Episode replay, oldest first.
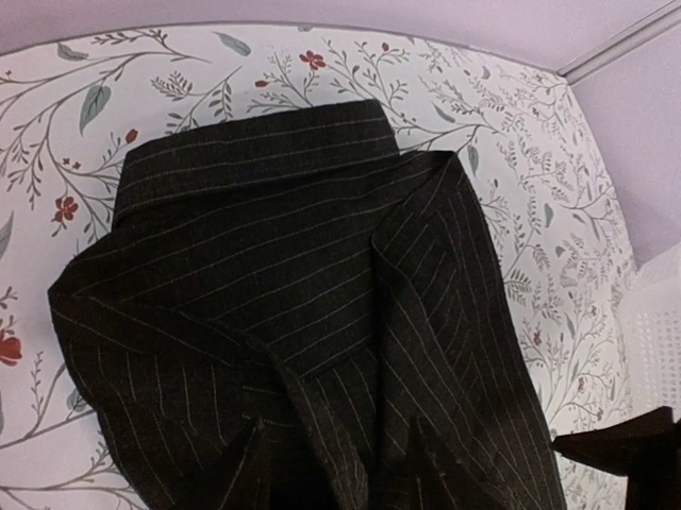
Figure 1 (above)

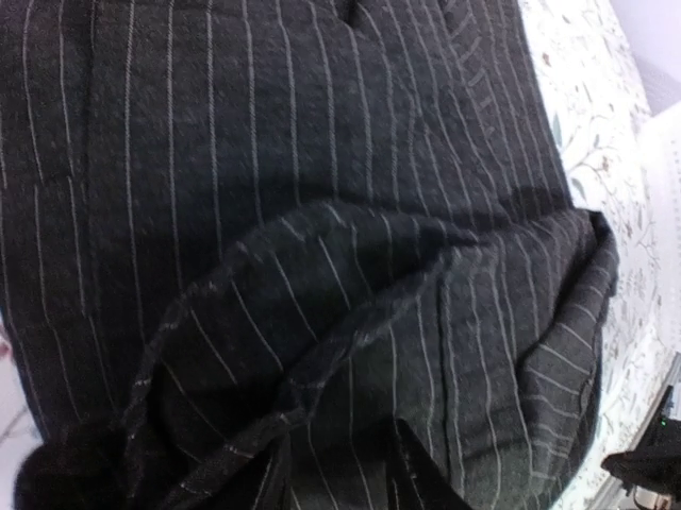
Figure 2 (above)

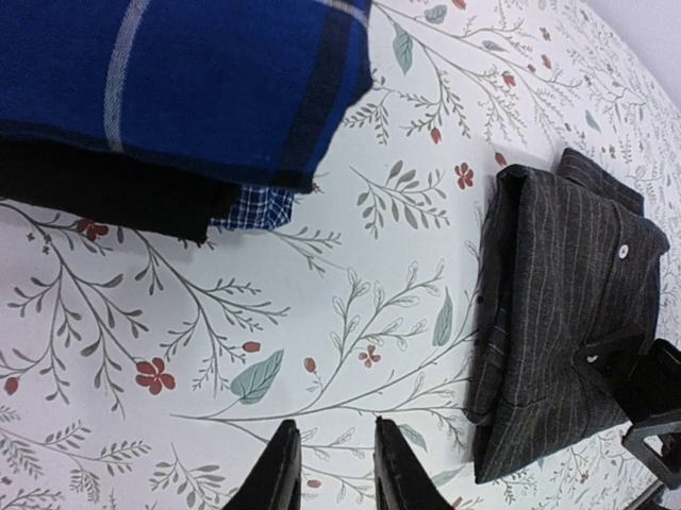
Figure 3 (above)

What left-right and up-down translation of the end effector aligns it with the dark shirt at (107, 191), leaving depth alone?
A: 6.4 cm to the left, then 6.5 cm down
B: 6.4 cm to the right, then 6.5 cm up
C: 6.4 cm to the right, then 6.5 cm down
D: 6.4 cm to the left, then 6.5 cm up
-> D
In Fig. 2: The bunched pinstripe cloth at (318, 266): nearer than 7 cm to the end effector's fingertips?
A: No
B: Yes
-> B
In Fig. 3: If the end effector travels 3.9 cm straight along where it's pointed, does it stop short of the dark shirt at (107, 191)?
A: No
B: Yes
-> A
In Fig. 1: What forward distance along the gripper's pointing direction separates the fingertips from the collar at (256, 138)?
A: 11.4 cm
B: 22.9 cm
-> A
